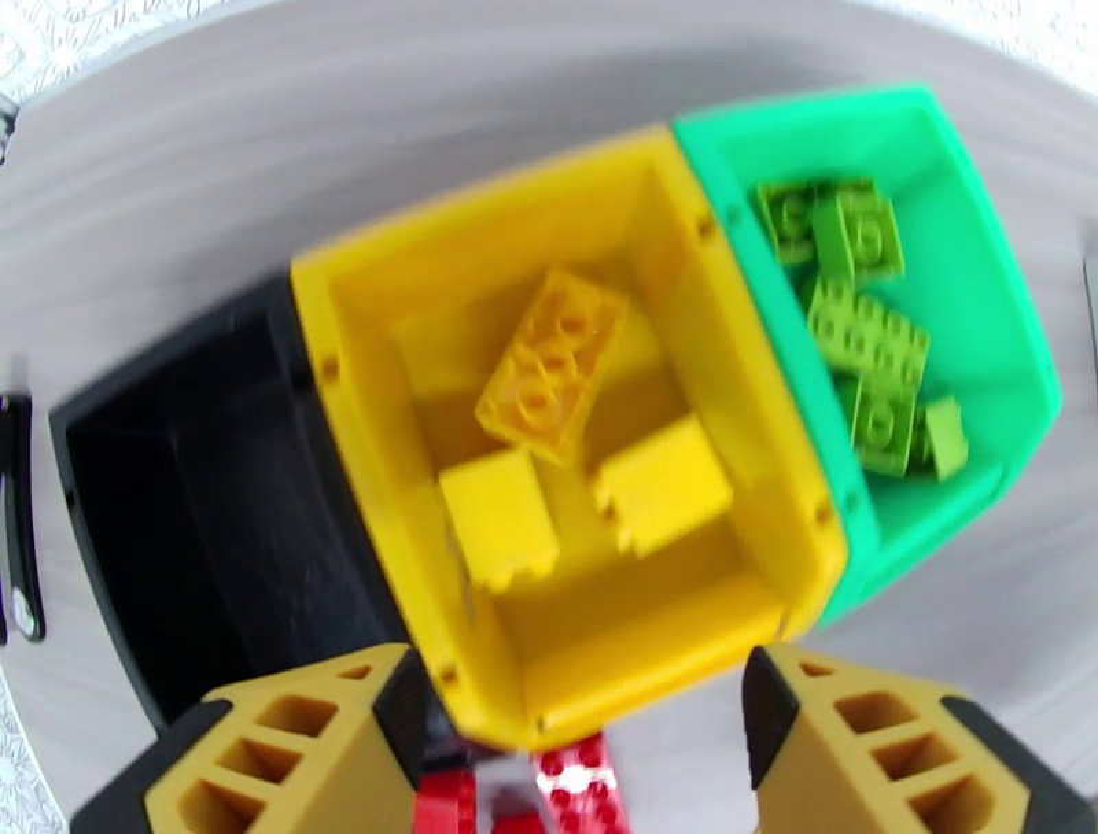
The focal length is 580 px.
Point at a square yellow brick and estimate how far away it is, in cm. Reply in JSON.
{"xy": [501, 519], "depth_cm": 18.7}
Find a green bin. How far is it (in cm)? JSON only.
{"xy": [962, 291], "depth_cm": 18.8}
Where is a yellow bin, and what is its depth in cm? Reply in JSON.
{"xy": [413, 305], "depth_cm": 19.8}
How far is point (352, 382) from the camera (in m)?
0.14
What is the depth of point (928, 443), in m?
0.20
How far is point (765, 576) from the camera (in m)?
0.20
